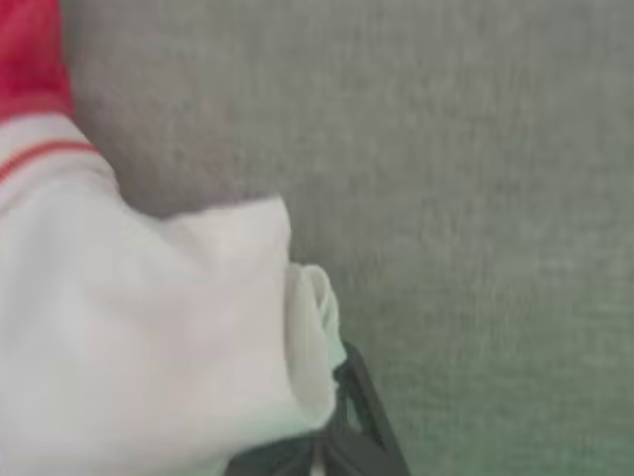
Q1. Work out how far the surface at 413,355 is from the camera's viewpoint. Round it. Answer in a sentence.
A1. The depth of the surface at 413,355 is 13cm.

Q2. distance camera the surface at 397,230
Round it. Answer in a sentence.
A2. The surface at 397,230 sits 14cm from the camera.

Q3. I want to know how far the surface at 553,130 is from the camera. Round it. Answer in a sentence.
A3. The distance from the camera to the surface at 553,130 is 14cm.

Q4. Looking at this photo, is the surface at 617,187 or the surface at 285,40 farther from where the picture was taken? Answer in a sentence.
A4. Of the pair the surface at 617,187 and the surface at 285,40, the one farther out is the surface at 285,40.

